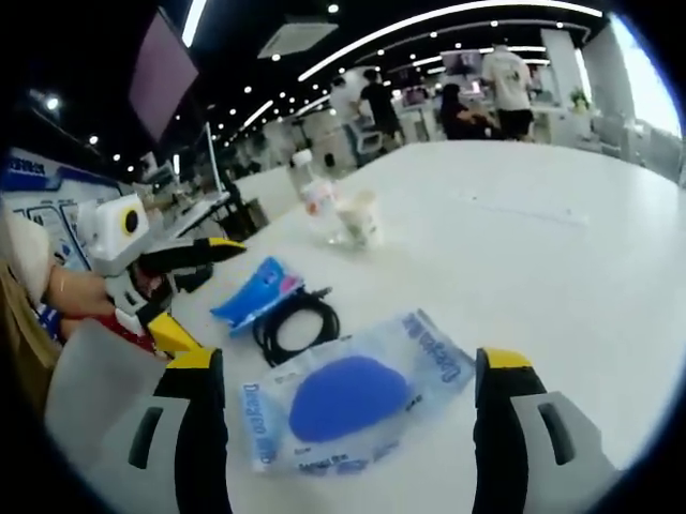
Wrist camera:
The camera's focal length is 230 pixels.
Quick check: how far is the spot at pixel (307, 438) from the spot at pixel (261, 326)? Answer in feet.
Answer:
0.6 ft
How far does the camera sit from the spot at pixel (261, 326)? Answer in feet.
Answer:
0.9 ft
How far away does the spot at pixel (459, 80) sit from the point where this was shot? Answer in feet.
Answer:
6.8 ft
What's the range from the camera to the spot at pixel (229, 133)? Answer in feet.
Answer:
12.9 ft
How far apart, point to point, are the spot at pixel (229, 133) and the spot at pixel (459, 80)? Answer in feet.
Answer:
14.5 ft
